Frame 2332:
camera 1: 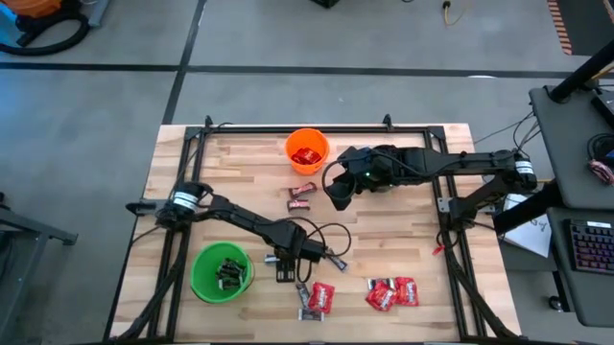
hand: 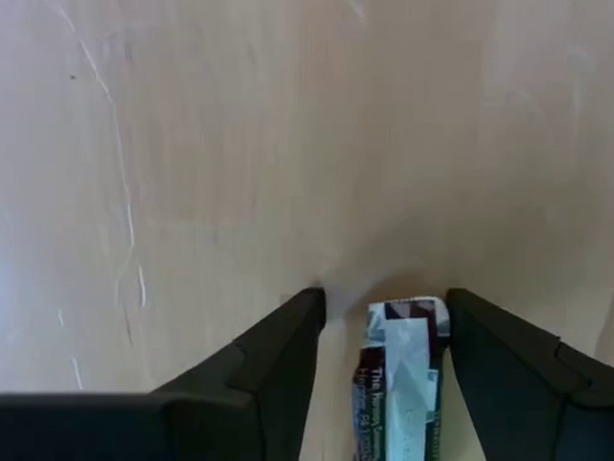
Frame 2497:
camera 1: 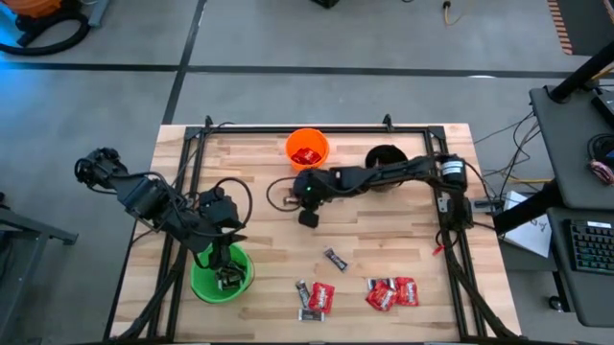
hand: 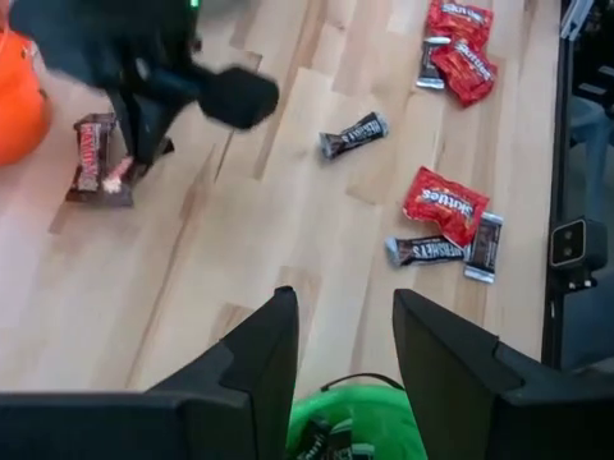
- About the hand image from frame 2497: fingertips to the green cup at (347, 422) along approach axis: 16.3 centimetres
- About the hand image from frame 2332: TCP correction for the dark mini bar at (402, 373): 0.3 centimetres right; 0.5 centimetres down
